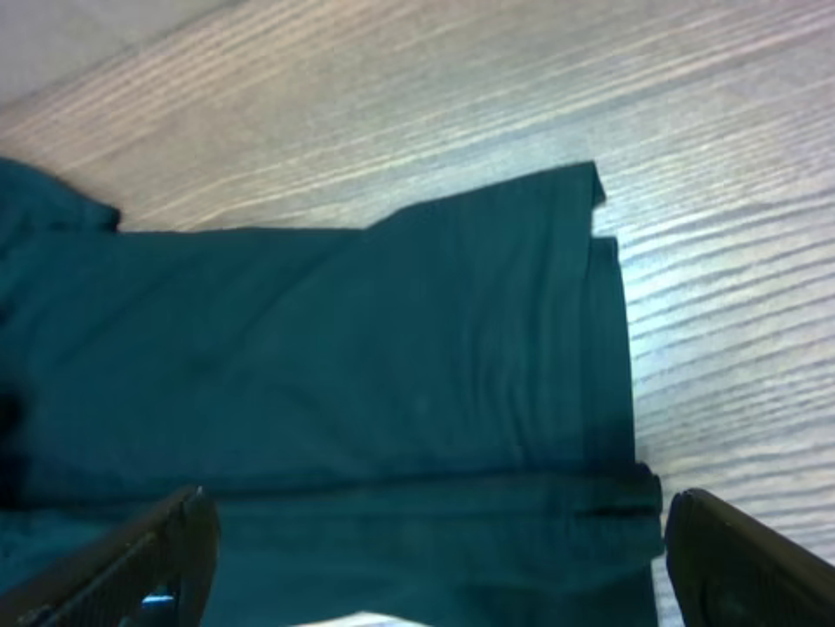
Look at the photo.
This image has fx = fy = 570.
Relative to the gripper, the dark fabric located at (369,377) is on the left.
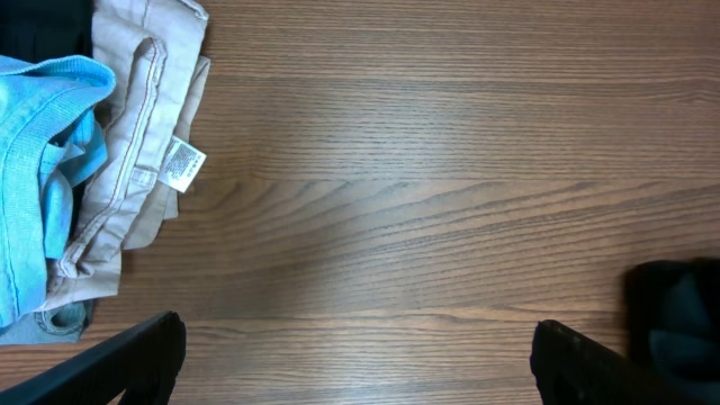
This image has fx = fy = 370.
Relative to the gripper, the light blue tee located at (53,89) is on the left.
